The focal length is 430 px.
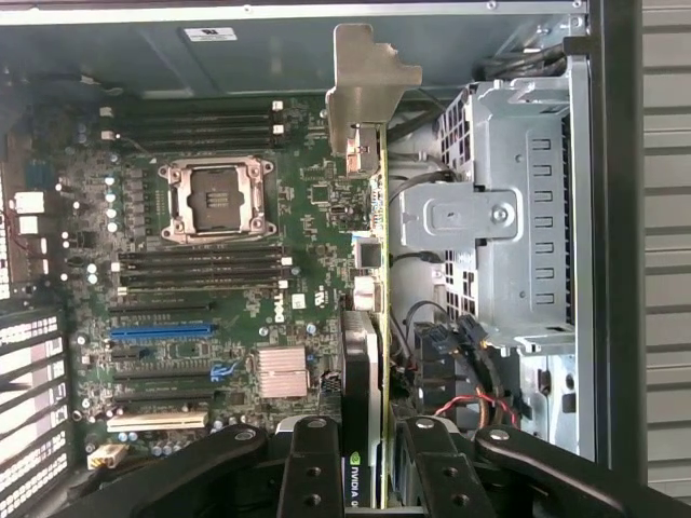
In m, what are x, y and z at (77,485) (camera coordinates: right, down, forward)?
(-0.226, 0.187, 0.355)

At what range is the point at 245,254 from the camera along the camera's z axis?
1.249 feet

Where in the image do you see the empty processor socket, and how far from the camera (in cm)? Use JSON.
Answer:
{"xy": [217, 200], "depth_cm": 37.8}

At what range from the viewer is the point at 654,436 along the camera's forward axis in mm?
414

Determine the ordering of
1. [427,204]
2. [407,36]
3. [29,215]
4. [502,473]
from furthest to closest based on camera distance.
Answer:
[29,215] > [427,204] > [407,36] > [502,473]

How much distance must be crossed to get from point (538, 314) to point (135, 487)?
296 mm

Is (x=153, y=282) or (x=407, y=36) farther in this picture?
(x=153, y=282)

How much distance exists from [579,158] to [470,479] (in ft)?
0.727

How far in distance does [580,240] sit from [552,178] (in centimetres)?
8.4

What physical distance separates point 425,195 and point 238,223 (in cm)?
17.0

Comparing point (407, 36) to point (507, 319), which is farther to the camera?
point (507, 319)

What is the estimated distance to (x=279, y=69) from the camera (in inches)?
12.90

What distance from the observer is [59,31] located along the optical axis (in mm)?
246

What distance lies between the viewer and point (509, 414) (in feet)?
0.994

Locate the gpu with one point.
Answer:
[373,324]

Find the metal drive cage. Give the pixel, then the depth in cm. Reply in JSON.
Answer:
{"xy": [509, 215], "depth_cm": 31.0}

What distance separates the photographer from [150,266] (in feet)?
1.237

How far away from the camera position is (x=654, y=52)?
0.394m

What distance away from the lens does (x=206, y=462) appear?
87mm

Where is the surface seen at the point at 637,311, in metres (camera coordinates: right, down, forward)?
(0.171, 0.028, 0.246)
